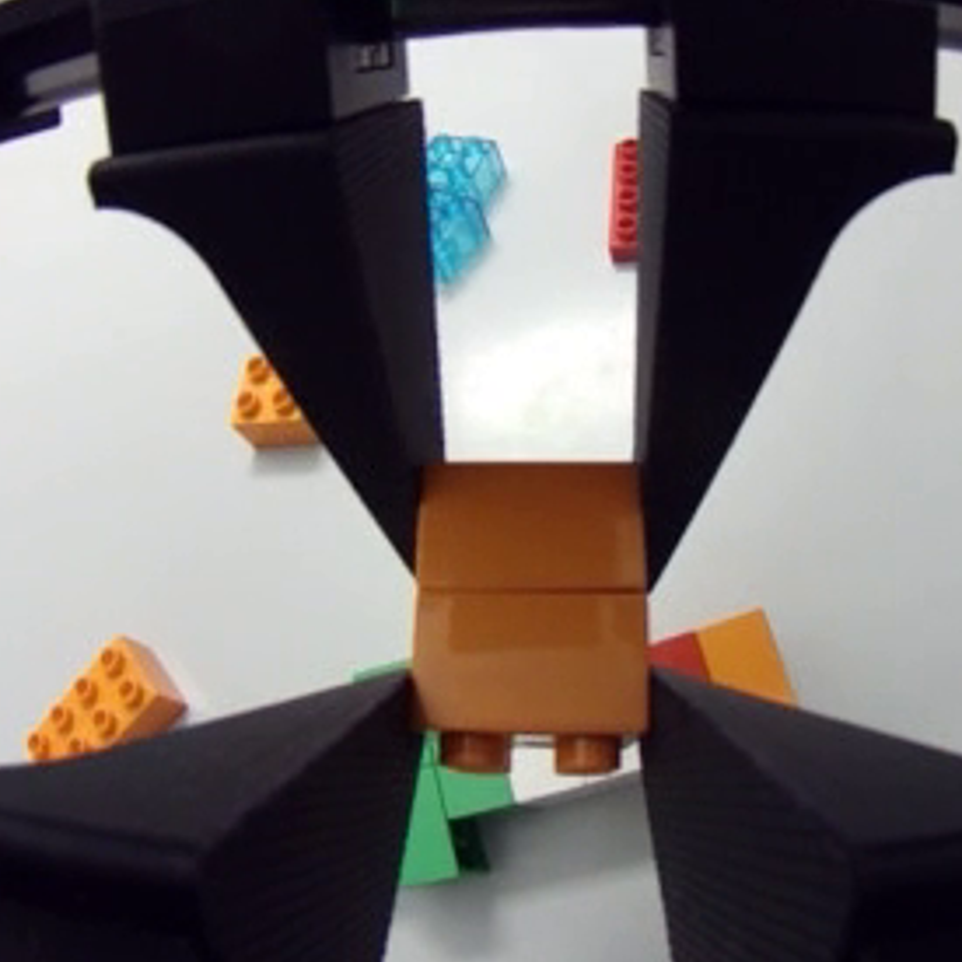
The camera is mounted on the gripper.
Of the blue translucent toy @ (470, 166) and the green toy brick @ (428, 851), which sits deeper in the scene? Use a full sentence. As for the blue translucent toy @ (470, 166) and the green toy brick @ (428, 851), the farther away is the blue translucent toy.
